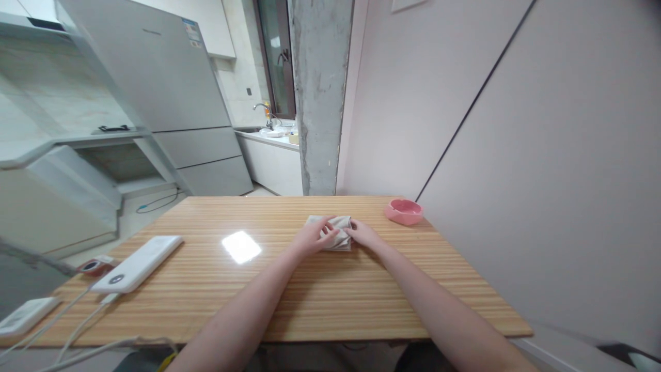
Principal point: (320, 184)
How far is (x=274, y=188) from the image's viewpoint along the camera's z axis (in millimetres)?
1783

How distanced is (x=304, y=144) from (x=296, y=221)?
52.6 centimetres

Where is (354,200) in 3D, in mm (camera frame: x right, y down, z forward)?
(129, 83, 606)

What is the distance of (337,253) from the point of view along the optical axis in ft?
1.305

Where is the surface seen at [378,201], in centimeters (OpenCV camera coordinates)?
(21.9, 8.8, 60.1)

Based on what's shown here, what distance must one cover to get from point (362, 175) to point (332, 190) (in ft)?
0.685

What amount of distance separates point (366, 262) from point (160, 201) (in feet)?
7.714

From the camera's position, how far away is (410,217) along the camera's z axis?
47.5 centimetres

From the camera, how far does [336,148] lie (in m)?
0.695

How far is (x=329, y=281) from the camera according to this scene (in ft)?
1.090

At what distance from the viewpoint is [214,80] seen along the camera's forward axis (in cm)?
113.6

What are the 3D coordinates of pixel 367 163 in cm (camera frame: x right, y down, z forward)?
(20.5, -11.8, 69.8)

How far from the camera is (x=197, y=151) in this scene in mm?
1249

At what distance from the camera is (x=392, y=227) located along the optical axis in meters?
0.487

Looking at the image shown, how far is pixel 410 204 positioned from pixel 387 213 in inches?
3.53

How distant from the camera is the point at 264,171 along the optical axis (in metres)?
1.660

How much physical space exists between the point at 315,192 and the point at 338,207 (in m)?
0.443
